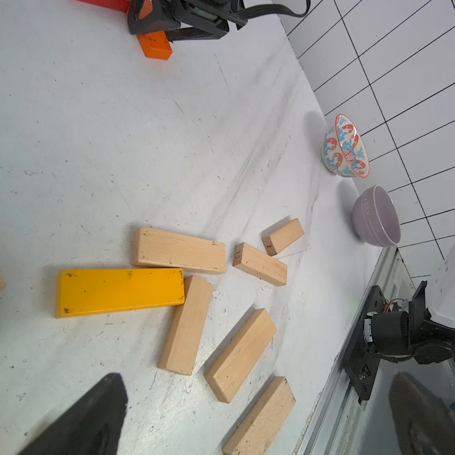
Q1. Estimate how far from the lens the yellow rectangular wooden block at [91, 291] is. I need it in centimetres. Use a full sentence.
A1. Measured from the camera, the yellow rectangular wooden block at [91, 291] is 19.2 cm away.

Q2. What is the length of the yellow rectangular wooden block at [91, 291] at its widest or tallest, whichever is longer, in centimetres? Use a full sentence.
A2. The estimate for the length of the yellow rectangular wooden block at [91, 291] is 9.1 cm.

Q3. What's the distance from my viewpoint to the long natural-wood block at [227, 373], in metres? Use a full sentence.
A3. The estimated depth of the long natural-wood block at [227, 373] from the camera is 0.250 m.

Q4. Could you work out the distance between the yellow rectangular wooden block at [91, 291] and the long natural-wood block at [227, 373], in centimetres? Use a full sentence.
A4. The actual distance between the yellow rectangular wooden block at [91, 291] and the long natural-wood block at [227, 373] is close to 13.5 cm.

